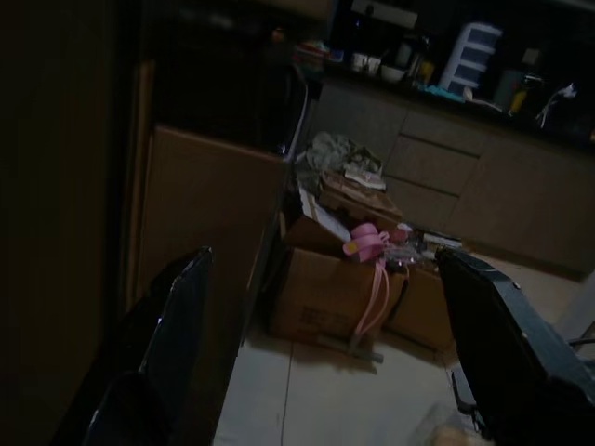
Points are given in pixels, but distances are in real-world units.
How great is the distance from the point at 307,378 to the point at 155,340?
1.047 m

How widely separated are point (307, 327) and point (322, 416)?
250 millimetres

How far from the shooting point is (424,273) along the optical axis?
3.864 ft

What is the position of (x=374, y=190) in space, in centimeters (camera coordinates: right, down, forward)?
(27.9, -11.8, 143.7)

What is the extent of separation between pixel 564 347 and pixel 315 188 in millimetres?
1481

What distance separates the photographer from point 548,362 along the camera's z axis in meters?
0.066

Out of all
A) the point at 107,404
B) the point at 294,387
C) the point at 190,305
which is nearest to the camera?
the point at 107,404

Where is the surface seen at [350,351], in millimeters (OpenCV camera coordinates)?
(149, 390, 1138)

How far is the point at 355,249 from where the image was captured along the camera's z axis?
103.1 centimetres

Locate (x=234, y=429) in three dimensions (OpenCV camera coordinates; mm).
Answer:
(-148, 474, 861)

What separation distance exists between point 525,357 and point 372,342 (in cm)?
115.8

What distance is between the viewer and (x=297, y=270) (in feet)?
3.405

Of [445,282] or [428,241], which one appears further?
[428,241]

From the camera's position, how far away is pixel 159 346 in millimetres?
75

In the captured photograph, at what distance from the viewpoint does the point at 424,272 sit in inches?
46.45

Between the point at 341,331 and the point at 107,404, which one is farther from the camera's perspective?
the point at 341,331

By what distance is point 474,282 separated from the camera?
8.8 centimetres

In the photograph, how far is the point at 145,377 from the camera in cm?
6.9

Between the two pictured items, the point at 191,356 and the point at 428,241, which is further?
the point at 428,241

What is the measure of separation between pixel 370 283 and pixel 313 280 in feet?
0.530

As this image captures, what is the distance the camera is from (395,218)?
3.948 ft

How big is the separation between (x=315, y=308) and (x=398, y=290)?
0.245 m

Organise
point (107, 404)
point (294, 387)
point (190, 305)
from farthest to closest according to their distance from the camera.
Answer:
point (294, 387) → point (190, 305) → point (107, 404)
